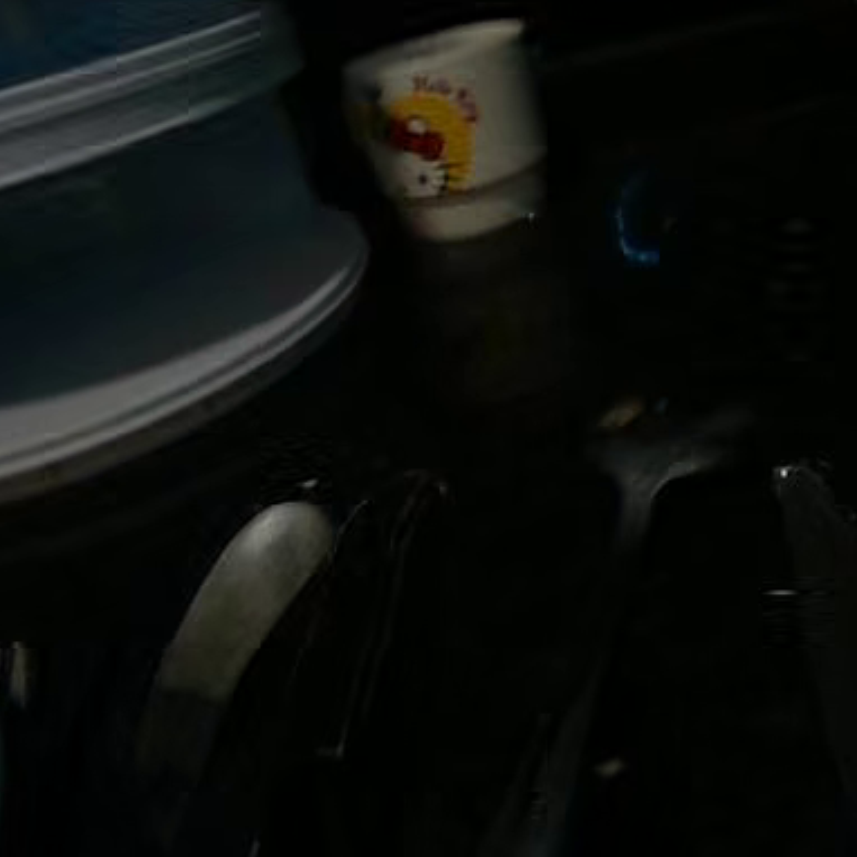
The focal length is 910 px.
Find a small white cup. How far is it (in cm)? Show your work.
Position in the image: (440, 102)
Edge pixels: (366, 149), (536, 118)
Size in the image = √((536 − 366)² + (149 − 118)²) = 173 px
True size ≈ 7.7 cm
Depth = focal length × true size / size in the image = 910 × 7.7 / 173 = 40.5 cm
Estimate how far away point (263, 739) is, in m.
0.068
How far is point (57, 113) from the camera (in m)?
0.256
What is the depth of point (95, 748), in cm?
18.7
